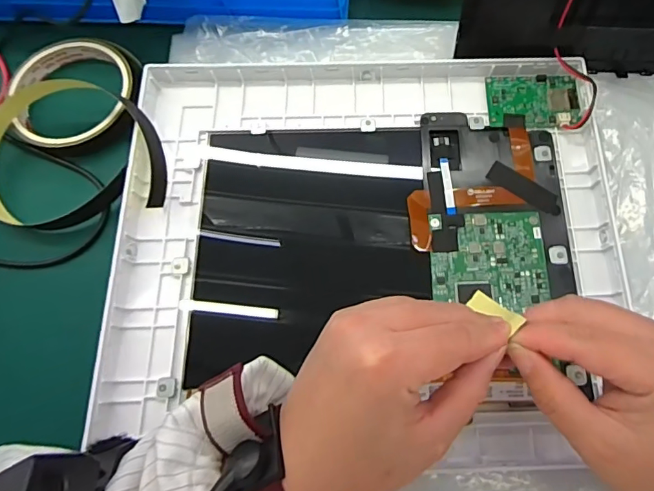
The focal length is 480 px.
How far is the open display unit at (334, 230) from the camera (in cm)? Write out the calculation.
Edges: (106, 291), (630, 291)
Physical size ≈ 32.8 cm
Size in the image = 630 − 106 = 524 px
Distance from the camera = focal length × physical size / size in the image = 480 × 32.8 / 524 = 30.0 cm
